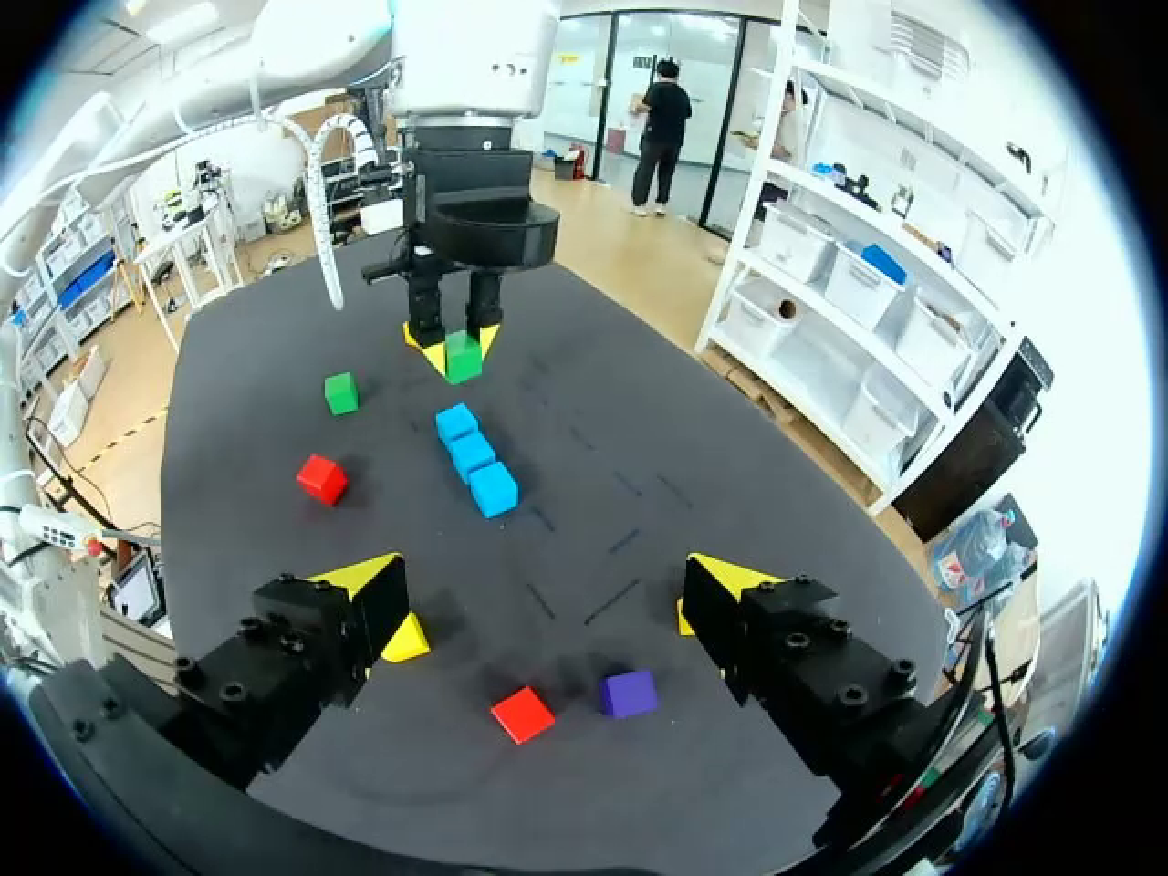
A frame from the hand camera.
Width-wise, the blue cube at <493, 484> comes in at 3.5 cm.
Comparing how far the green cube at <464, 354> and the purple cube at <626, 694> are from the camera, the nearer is the purple cube.
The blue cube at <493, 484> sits 30.2 cm from the camera.
